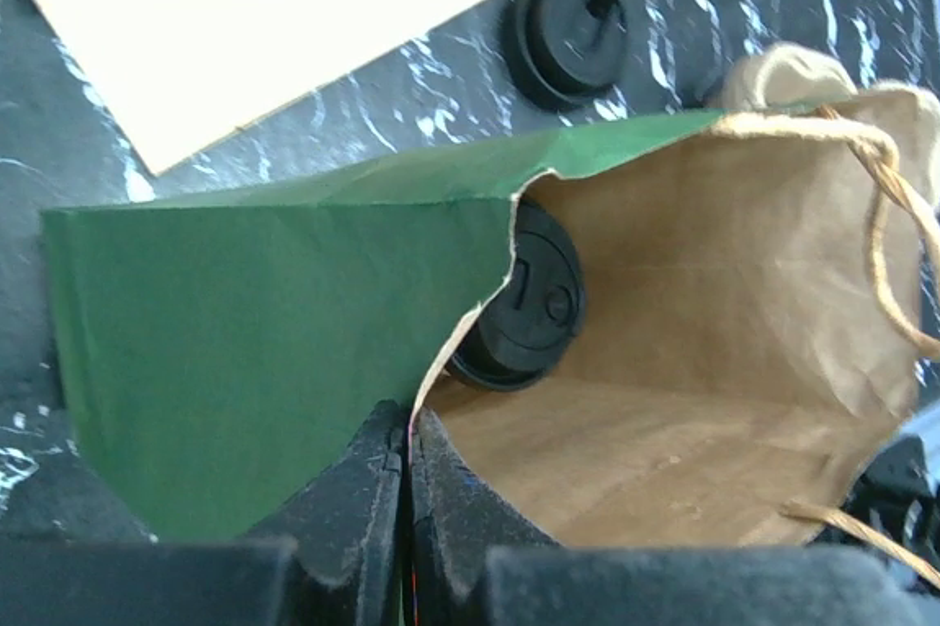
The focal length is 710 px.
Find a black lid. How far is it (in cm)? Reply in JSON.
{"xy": [512, 348], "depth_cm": 27.6}
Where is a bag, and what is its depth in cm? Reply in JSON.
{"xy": [267, 308], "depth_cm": 17.9}
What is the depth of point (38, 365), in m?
0.35
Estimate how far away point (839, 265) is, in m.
0.24
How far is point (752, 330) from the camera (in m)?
0.27
